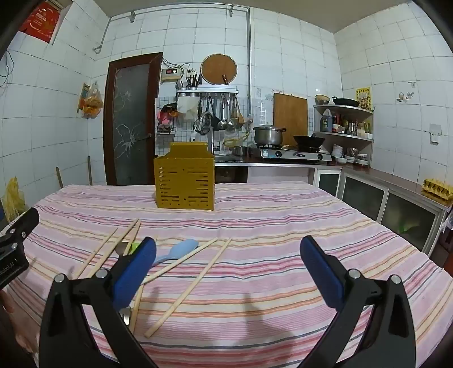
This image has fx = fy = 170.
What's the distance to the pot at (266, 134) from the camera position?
135.5 centimetres
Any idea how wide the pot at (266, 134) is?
23.4 centimetres
